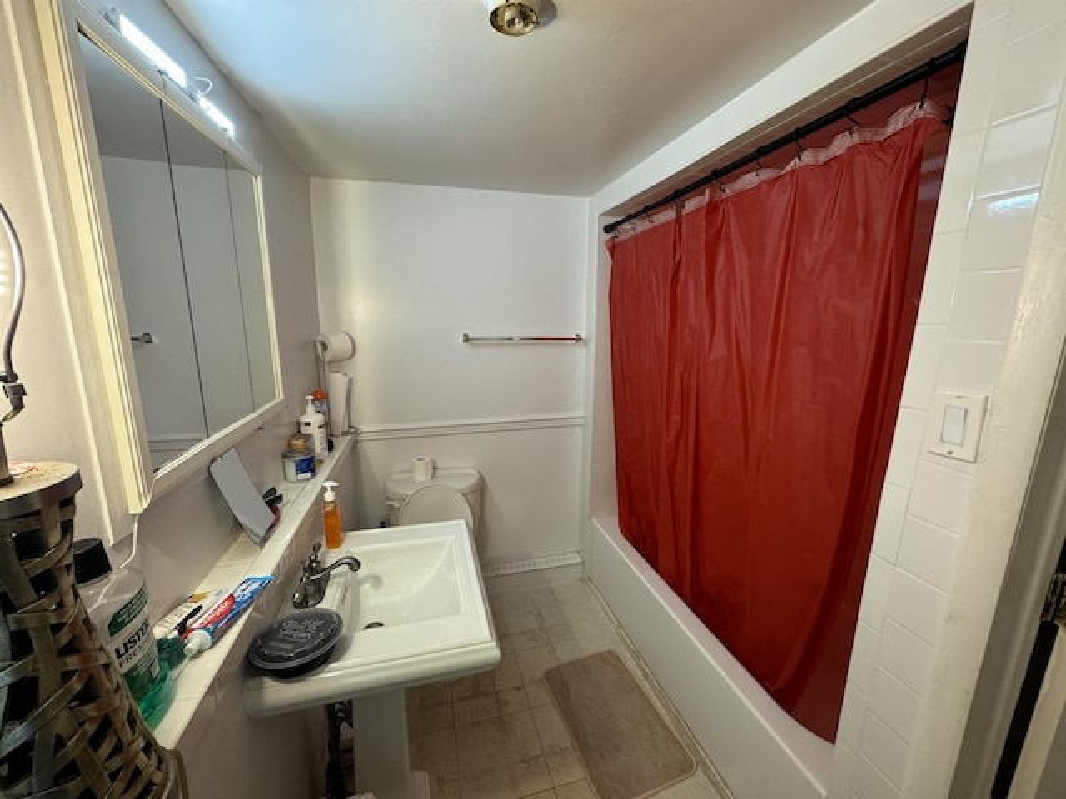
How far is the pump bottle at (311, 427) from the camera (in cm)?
155.5
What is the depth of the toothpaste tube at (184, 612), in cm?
76.3
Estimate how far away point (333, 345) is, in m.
1.845
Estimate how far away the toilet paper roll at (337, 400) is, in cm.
190.0
